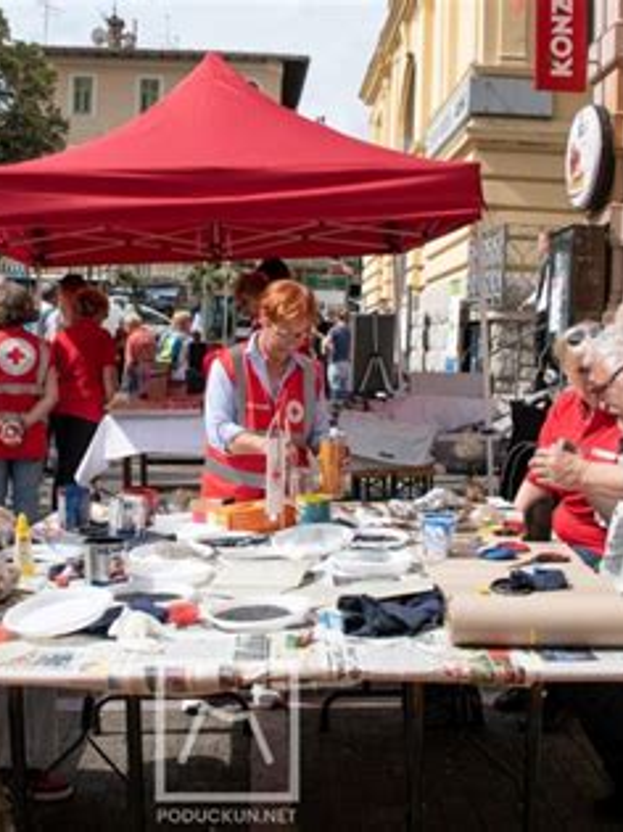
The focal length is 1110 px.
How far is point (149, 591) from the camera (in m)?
2.92
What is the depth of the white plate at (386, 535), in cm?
358.2
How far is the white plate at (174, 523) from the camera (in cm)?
398.6
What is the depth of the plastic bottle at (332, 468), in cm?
423.4
